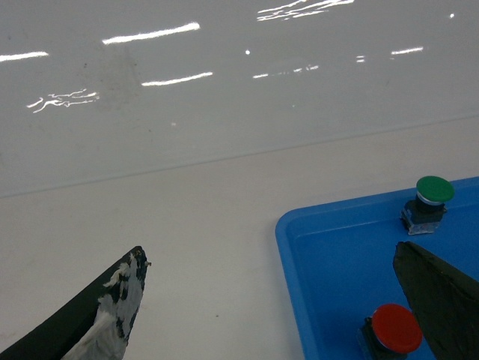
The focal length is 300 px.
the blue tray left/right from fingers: 106mm to the right
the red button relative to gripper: 107mm to the right; 151mm down; 74mm forward
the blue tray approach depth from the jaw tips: 214mm
